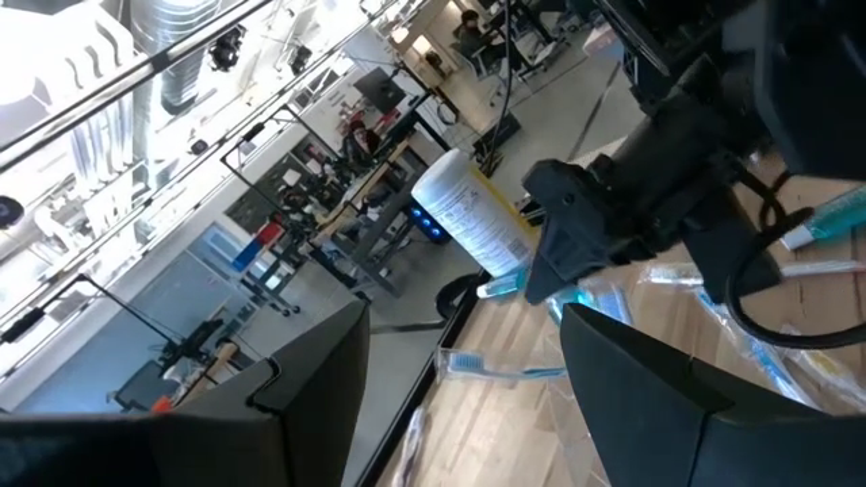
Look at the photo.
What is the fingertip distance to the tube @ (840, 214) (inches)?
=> 16.1 inches
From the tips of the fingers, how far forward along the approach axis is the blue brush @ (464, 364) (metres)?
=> 0.210 metres
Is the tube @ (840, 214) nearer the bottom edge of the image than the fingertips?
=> no
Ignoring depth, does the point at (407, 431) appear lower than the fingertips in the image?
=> yes
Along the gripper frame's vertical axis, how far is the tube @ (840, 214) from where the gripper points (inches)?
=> down by 1.6 inches
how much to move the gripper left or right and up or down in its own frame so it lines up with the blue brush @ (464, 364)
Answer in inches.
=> right by 0.5 inches; down by 6.2 inches
